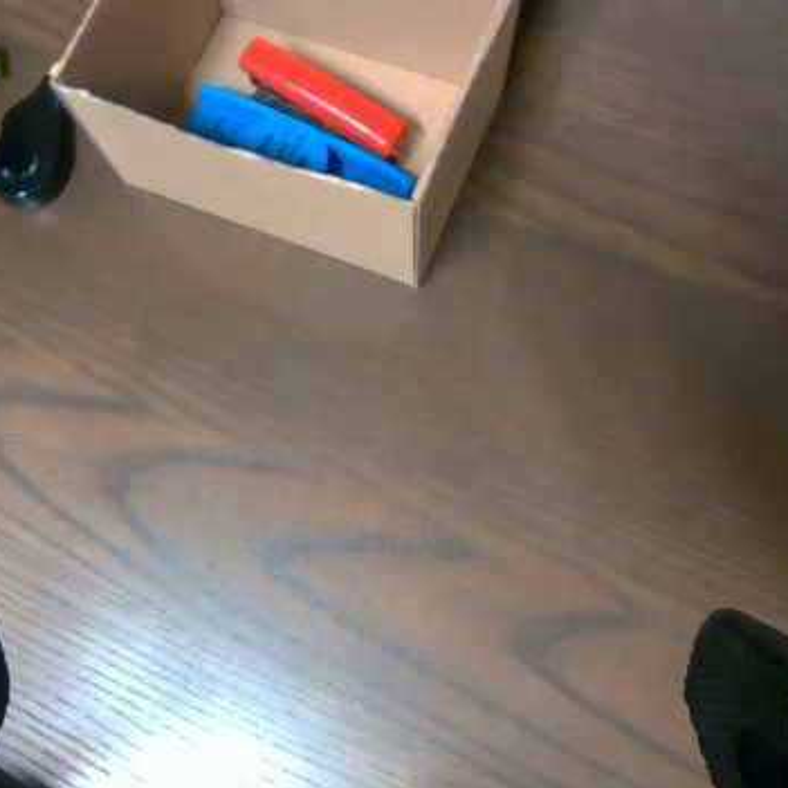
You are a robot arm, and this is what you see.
With respect to the gripper tips, the lateral displacement of the box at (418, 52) is 4.3 centimetres to the right.
The lateral and vertical move bringing the gripper in line with the red marker is 0.8 centimetres to the left and 5.6 centimetres up.
The along-axis distance from the fingertips to the red marker works out to 35.9 centimetres.
From the viewpoint of this photo, the box is 42.4 centimetres away.
Judging by the wrist camera, the tool tip reaches alignment with the blue package by moving up.
The lateral shift required before the jaws line up with the blue package is 6.2 centimetres to the left.
The depth of the blue package is 41.3 centimetres.
